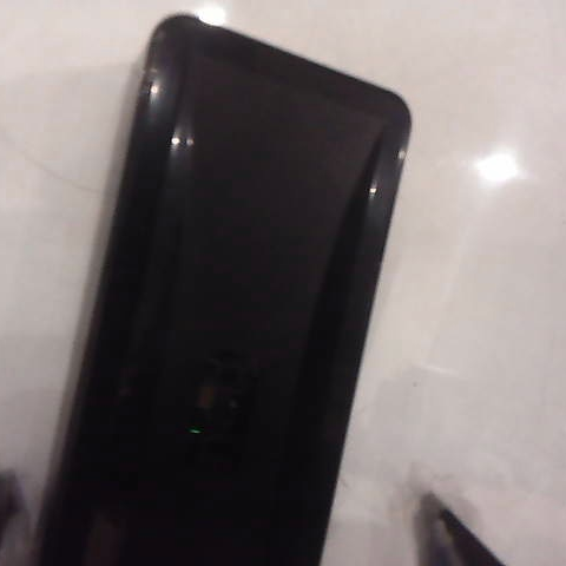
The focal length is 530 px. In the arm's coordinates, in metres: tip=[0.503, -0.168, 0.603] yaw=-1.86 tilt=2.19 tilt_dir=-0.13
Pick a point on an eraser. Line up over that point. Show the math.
Eraser: pixel (241, 305)
Spot straight below the gripper: (208, 498)
Gap right in the image ≈ -0.003 m
Gap up in the image ≈ 0.003 m
Image right, in the arm's axes = (cos(yaw), sin(yaw)) = (cos(-1.86), sin(-1.86)) = (-0.285, -0.958)
Image up, in the arm's axes = (-sin(yaw), cos(yaw)) = (0.958, -0.285)
Move = gap right · image right + gap up · image up = -0.003 · (-0.285, -0.958) + 0.003 · (0.958, -0.285) = (0.004, 0.002) m
Goal = tip + move = (0.503, -0.168) + (0.004, 0.002) = (0.507, -0.166) m
Distance to move = √(0.004² + 0.002²) = 0.004 m
Lined up before the move (within 0.02 m)? 0.004 < 0.02, so yes
